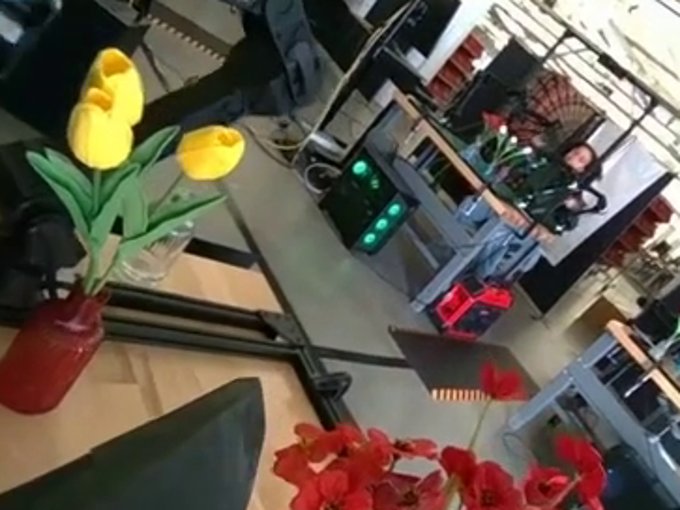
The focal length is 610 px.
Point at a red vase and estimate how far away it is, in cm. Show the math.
Pixel: (45, 355)
Opposite edges: (22, 326), (82, 370)
Span in pixels = sqrt((82 - 22)^2 + (370 - 326)^2) = 74 px
Real span: about 5.8 cm
Depth = focal length * real span / span in pixels = 610 * 5.8 / 74 = 47.8 cm
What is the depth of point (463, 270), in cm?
373.9
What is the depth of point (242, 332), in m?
0.815
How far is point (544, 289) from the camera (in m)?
4.686
